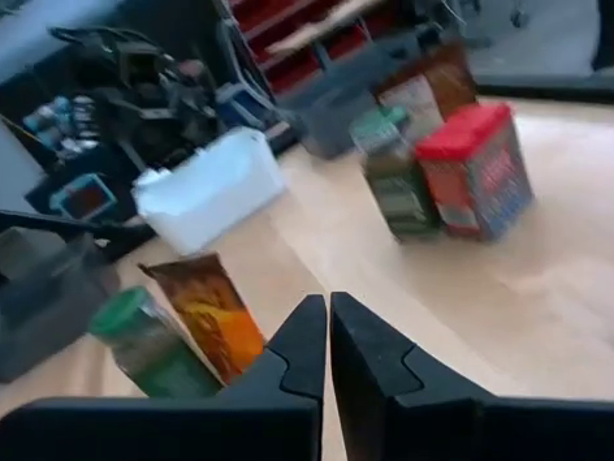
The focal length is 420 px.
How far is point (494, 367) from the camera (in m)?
0.232
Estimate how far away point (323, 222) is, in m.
0.463
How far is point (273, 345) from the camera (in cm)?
7.5
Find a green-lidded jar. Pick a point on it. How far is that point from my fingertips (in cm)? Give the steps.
Where the fingertips would meet: at (325, 308), depth ≈ 10.9 cm
Green-lidded jar: at (158, 360), depth ≈ 27.6 cm
Forward = object depth − fingertip depth = 27.6 − 10.9 = 16.7 cm
Right of the fingertips ≈ -9.4 cm
Down from the fingertips ≈ 6.3 cm
Total distance = √(forward² + right² + down²) = √(16.7² + (-9.4)² + 6.3²) = 20.2 cm
